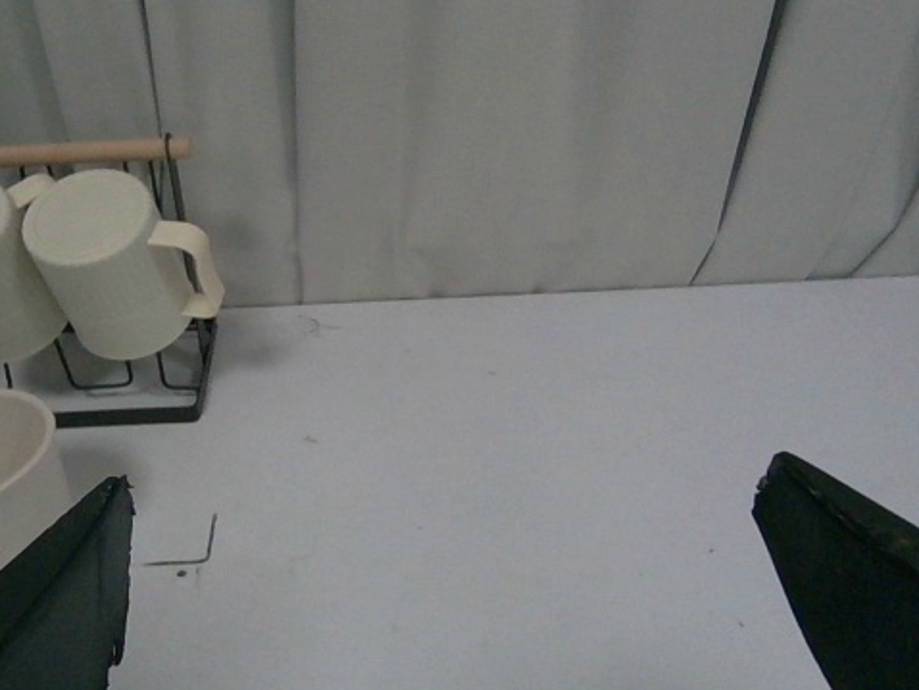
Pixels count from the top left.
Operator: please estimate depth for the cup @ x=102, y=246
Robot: 422 mm
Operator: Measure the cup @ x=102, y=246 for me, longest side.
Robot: 118 mm
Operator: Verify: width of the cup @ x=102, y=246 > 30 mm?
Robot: yes
